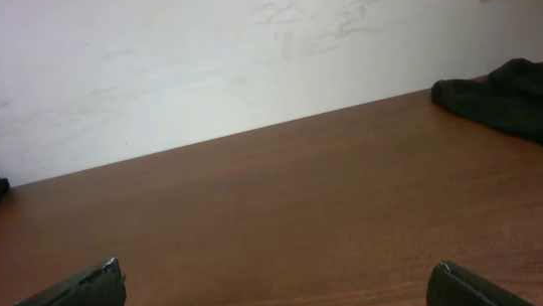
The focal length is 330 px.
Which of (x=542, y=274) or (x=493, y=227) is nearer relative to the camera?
(x=542, y=274)

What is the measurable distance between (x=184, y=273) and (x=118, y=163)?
1.321ft

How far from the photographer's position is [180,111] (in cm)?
62.5

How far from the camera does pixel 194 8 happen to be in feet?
1.771

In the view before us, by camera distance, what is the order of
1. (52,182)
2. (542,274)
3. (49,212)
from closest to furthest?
(542,274)
(49,212)
(52,182)

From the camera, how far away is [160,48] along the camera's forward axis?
0.572 meters

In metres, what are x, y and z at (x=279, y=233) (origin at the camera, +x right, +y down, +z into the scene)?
(0.009, 0.090, 0.367)

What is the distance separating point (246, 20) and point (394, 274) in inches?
17.62

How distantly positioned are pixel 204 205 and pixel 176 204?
1.99 inches

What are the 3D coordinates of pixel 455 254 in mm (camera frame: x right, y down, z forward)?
(162, 89, 282)

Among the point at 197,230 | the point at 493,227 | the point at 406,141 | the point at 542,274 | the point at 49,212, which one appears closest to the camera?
the point at 542,274

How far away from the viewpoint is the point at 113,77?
1.958 feet

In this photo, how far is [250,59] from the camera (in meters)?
0.578

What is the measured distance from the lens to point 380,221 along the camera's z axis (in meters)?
0.339

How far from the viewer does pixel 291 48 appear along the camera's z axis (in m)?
0.568

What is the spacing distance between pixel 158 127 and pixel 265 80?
23.2cm

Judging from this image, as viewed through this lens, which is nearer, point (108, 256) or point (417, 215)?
point (417, 215)

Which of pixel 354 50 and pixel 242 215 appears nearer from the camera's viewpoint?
pixel 242 215

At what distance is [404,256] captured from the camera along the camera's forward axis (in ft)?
0.965

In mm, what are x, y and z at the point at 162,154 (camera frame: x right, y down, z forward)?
(-217, 3, 651)

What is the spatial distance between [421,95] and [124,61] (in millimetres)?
533

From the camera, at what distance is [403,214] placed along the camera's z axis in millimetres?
339

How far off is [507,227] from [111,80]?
627 millimetres
